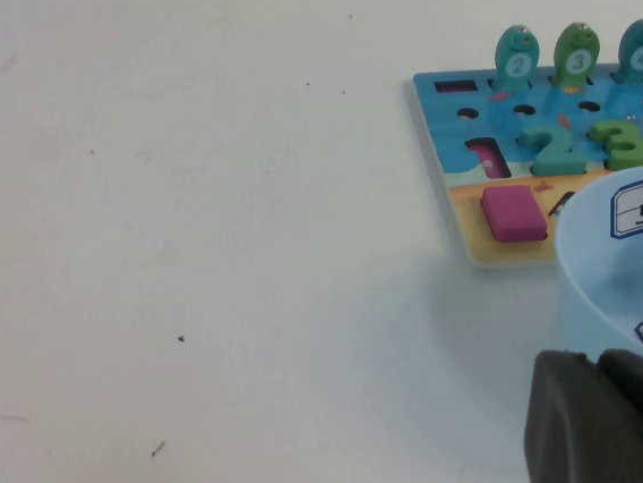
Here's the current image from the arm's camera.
Query: dist the light blue bowl located at (601, 260) to the spot at pixel (8, 447) in cm? Tell me briefly.
Result: Around 24.5 centimetres.
Query: How far back from the lens is the light blue bowl located at (601, 260) in cm? Answer in a sentence.
Result: Its depth is about 29.4 centimetres.
Query: distance camera the spot at pixel (520, 451)
In cm, please. Tell me briefly.
Result: 24.4 centimetres or so.
Query: i need the depth for the spot at pixel (8, 447)
In cm, please. Answer in a sentence.
Result: I'd estimate 25.0 centimetres.
Query: the spot at pixel (254, 464) vs the spot at pixel (335, 112), which is further away
Answer in a sentence.
Result: The spot at pixel (335, 112) is farther.
Query: camera to the spot at pixel (170, 445) distance pls
In cm, please. Tell me briefly.
Result: Estimated at 24.9 centimetres.
